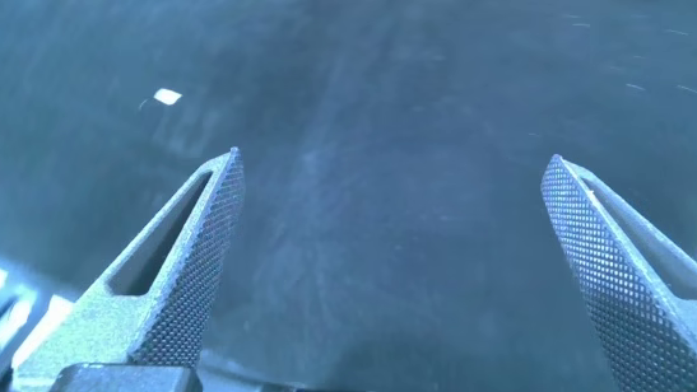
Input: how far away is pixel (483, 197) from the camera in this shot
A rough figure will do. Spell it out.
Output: thirty-five centimetres
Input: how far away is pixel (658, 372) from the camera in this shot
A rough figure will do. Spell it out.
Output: eight centimetres
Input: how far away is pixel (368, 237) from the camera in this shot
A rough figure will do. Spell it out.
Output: thirty-six centimetres
